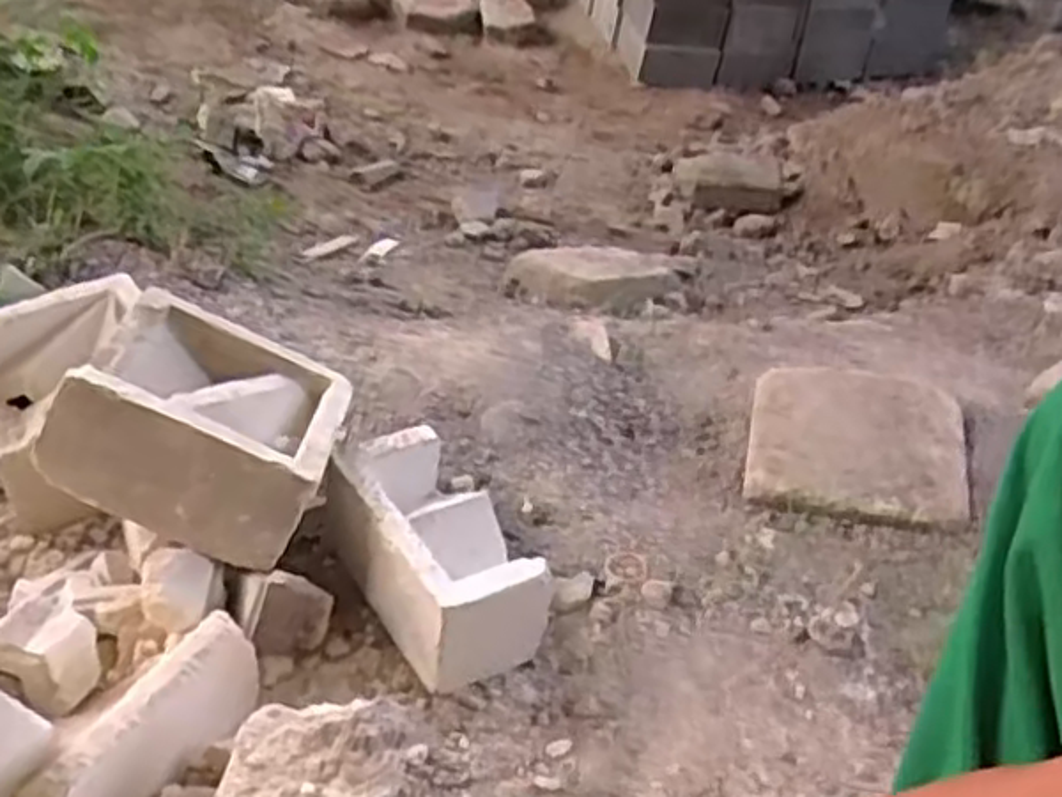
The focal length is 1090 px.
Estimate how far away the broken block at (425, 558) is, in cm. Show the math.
Opposite edges: (363, 441), (514, 668)
Physical size ≈ 22.5 cm
Size in pixels = √((514 − 363)² + (668 − 441)²) = 273 px
Distance = focal length × physical size ÷ size in pixels = 1090 × 22.5 ÷ 273 = 89.8 cm
